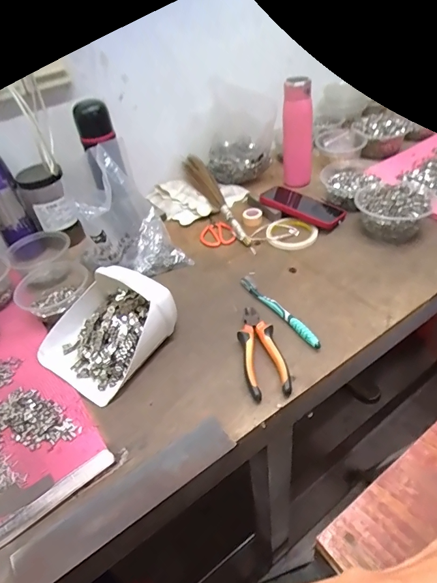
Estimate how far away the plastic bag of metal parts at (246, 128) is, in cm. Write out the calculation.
Opposite edges: (246, 88), (236, 184)
True size parallel to the image plane: about 21.7 cm
Size in the image = sqrt((246 - 236)^2 + (184 - 88)^2) = 97 px
Focal length: about 390 px
Depth = focal length * true size / size in the image = 390 * 21.7 / 97 = 87.2 cm
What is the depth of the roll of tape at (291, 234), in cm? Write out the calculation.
Opposite edges: (266, 228), (316, 240)
True size parallel to the image plane: about 9.9 cm
Size in the image = sqrt((316 - 266)^2 + (240 - 228)^2) = 51 px
Depth = focal length * true size / size in the image = 390 * 9.9 / 51 = 75.7 cm
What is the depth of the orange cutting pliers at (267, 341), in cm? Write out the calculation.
Opposite edges: (246, 307), (287, 397)
True size parallel to the image plane: about 13.8 cm
Size in the image = sqrt((287 - 246)^2 + (397 - 307)^2) = 99 px
Depth = focal length * true size / size in the image = 390 * 13.8 / 99 = 54.4 cm
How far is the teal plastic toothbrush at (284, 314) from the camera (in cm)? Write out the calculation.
Opposite edges: (242, 278), (320, 347)
True size parallel to the image plane: about 16.1 cm
Size in the image = sqrt((320 - 242)^2 + (347 - 278)^2) = 104 px
Depth = focal length * true size / size in the image = 390 * 16.1 / 104 = 60.4 cm
